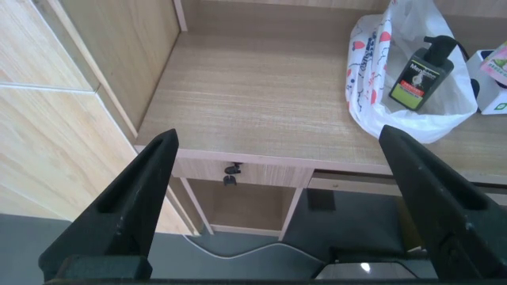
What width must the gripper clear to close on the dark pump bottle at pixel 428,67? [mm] around 60 millimetres
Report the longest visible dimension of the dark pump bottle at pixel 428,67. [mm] around 127 millimetres
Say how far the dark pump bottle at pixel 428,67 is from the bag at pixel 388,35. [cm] around 9.1 centimetres
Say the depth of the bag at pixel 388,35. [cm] around 45.3 centimetres
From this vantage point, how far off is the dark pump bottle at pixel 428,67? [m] around 0.412 metres
